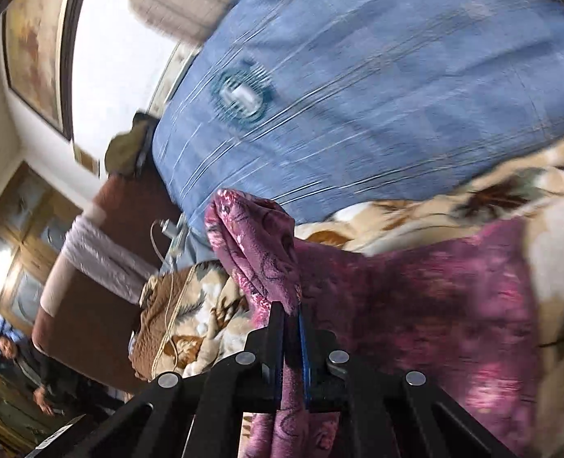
For the point at x=485, y=216 versus the point at x=128, y=390, closer to the camera is the point at x=485, y=216.
As the crow flies, the point at x=196, y=346 to the point at x=320, y=118 is 0.538 m.
Checking the point at x=320, y=118 against the point at x=338, y=356, the farther from the camera turns out to be the point at x=320, y=118.
The picture puts the point at x=398, y=105 at a depth of 0.269 m.
